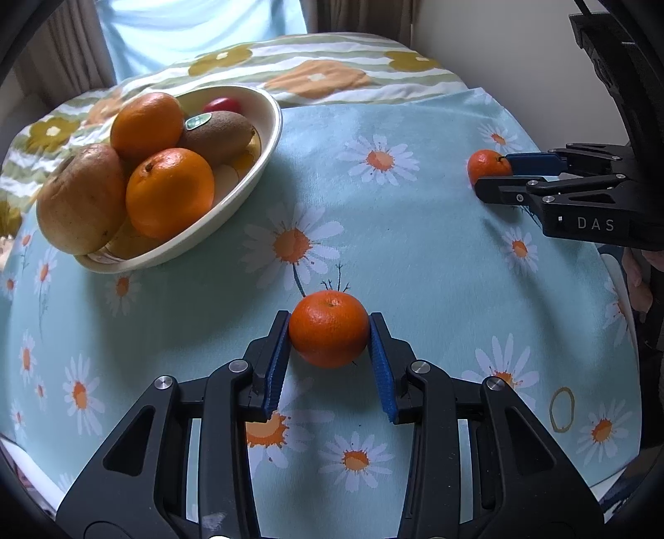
What depth does the camera see the spot at pixel (450, 261) at?
A) 0.15 m B) 0.10 m
Answer: A
Quick one: depth of the spot at pixel (480, 290)?
A) 0.04 m B) 0.07 m C) 0.14 m
Answer: C
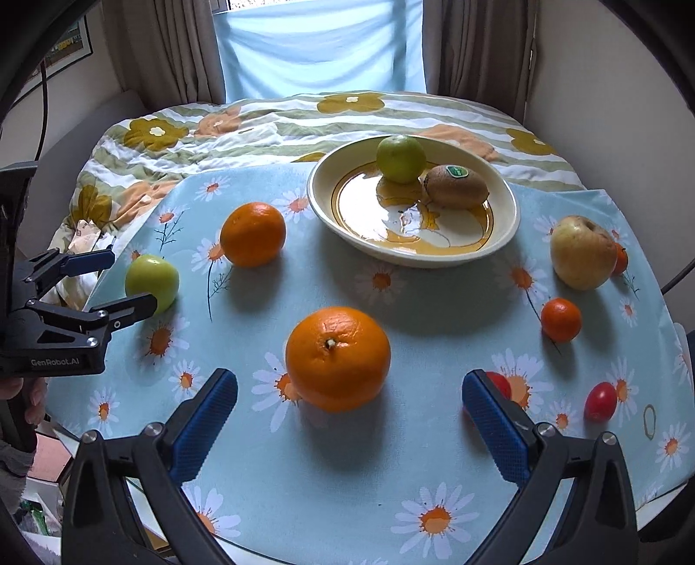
What depth does the camera see the spot at pixel (181, 427) at?
A) 0.07 m B) 0.04 m
Answer: A
Quick one: depth of the spot at pixel (240, 452)?
A) 0.08 m B) 0.14 m
Answer: B
